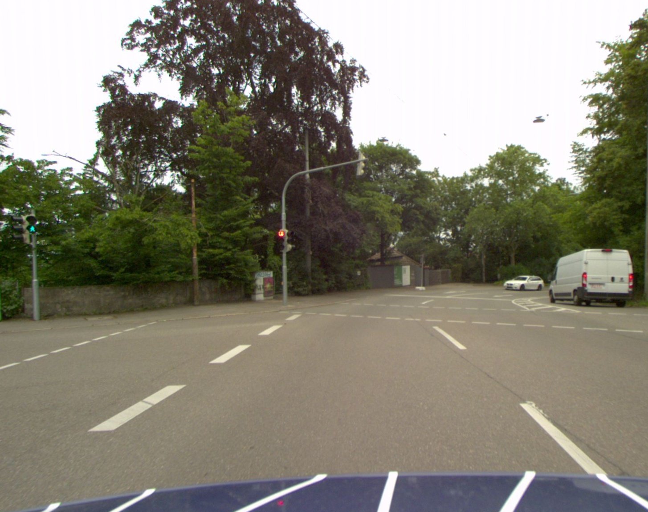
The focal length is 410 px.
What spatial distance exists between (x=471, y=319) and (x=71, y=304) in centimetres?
1346

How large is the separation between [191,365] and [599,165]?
68.8ft

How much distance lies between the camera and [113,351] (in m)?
9.76

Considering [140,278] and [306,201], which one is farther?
[306,201]

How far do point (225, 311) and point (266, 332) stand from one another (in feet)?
19.0

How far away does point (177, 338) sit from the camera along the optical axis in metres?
11.0

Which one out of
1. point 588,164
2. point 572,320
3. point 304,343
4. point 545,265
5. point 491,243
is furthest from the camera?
point 491,243

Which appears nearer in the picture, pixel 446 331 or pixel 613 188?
pixel 446 331

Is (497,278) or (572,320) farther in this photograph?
(497,278)

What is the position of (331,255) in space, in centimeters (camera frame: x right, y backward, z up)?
(72, -2591, 3)

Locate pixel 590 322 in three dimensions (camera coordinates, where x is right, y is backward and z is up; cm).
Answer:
(774, -1051, -192)

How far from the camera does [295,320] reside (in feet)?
44.1

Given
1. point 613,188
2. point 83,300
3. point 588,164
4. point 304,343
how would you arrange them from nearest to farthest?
point 304,343 < point 83,300 < point 613,188 < point 588,164

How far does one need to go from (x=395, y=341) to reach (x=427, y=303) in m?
11.5

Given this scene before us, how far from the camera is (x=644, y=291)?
55.3 feet

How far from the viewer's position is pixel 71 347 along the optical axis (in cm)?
1057

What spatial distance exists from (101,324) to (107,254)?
91.4 inches

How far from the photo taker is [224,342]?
9933mm

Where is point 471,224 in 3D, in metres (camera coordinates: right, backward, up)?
(17.03, -44.01, 3.65)

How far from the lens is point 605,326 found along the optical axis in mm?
9838

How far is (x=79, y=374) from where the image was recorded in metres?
7.66

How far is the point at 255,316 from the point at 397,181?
20.5 metres

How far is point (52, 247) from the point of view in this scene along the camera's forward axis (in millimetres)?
15271
